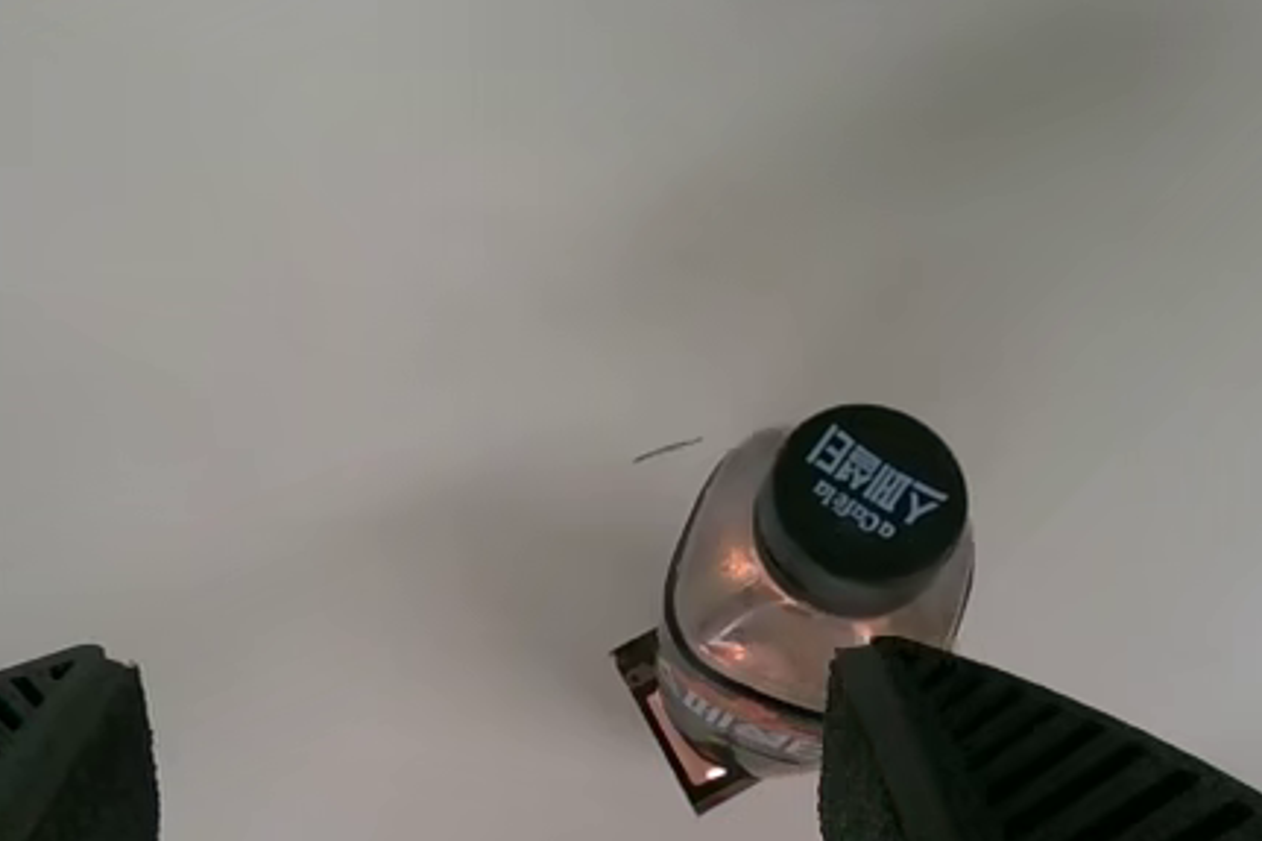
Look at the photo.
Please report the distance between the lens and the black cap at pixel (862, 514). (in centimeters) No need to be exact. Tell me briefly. The black cap at pixel (862, 514) sits about 22 cm away.
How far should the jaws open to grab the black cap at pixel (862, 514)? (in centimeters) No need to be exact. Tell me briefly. About 4 cm, judging by the image.
